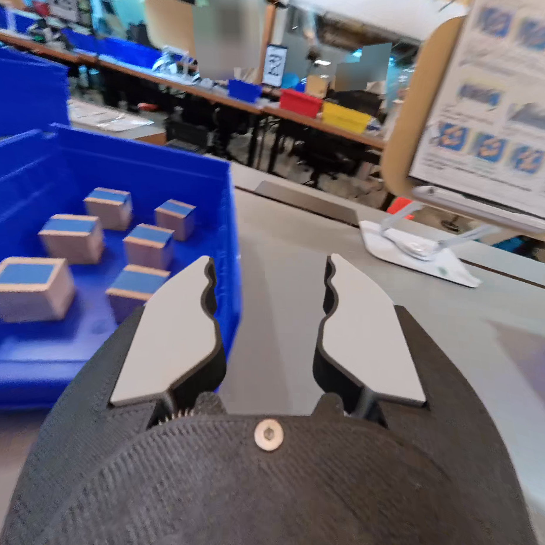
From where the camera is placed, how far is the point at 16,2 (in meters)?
1.470

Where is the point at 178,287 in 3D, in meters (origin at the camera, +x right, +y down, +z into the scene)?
(-0.039, 0.006, 0.099)

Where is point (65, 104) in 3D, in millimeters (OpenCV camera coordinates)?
(-397, -321, 455)

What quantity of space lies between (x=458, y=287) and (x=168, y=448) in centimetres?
53.9

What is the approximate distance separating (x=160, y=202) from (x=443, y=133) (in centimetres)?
42.3

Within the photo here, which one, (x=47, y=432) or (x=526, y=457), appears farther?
(x=526, y=457)

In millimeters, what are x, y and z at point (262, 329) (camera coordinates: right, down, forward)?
(-12, 62, 258)

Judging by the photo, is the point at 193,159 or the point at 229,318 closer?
the point at 229,318

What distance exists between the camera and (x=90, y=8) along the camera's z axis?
1527mm

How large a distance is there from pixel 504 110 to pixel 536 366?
1.168ft

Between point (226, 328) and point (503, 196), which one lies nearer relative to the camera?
point (226, 328)

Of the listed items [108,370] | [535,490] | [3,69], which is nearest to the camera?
[108,370]

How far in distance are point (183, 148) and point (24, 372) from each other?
48.3 cm

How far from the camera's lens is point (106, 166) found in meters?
0.319

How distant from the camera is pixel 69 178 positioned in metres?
0.304

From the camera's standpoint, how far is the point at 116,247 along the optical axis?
0.959ft

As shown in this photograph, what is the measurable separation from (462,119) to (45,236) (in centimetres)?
53.1

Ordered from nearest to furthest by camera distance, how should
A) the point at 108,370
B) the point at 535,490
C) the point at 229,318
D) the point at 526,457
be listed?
the point at 108,370, the point at 229,318, the point at 535,490, the point at 526,457

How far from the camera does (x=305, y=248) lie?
0.414 m

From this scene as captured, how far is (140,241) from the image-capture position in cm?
25.4

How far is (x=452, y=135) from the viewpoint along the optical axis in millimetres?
339

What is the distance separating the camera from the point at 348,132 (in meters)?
1.473

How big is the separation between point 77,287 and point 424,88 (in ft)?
1.643
